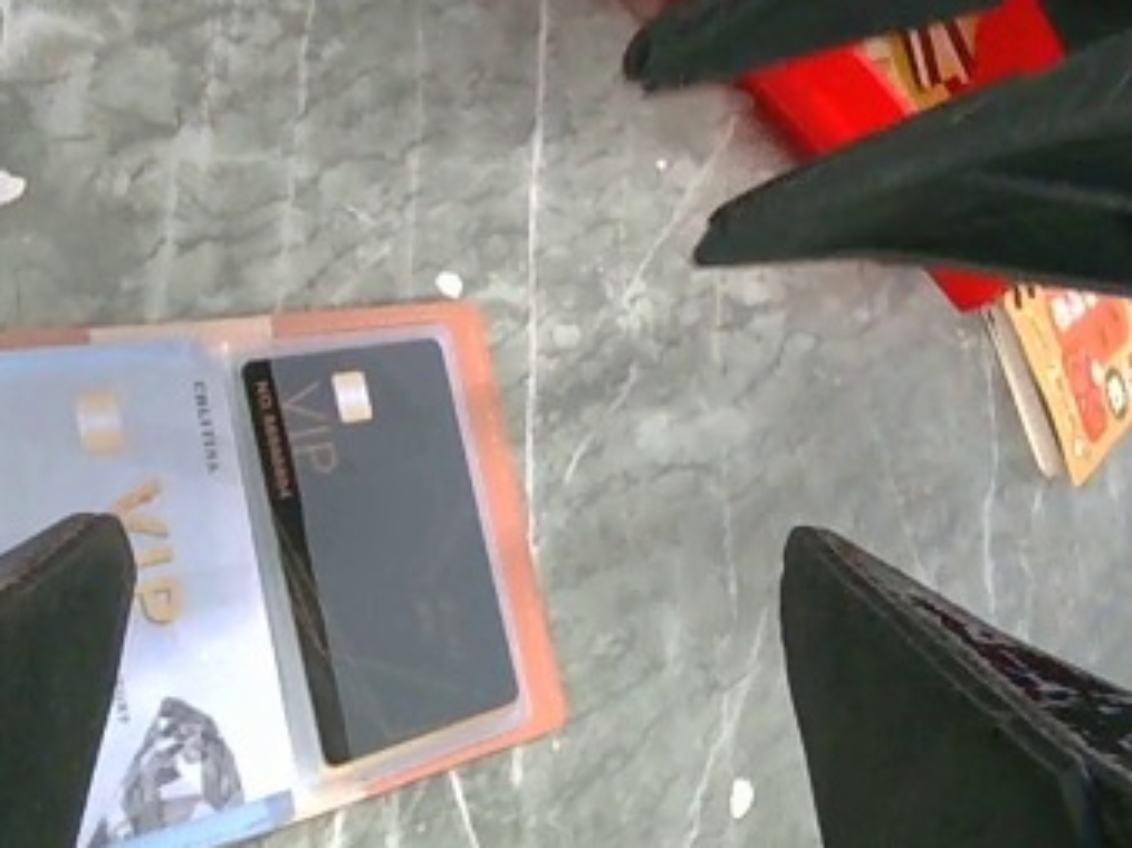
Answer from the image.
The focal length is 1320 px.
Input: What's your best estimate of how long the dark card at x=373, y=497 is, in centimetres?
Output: About 8.5 cm
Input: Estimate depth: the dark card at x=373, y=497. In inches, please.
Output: About 11.3 in
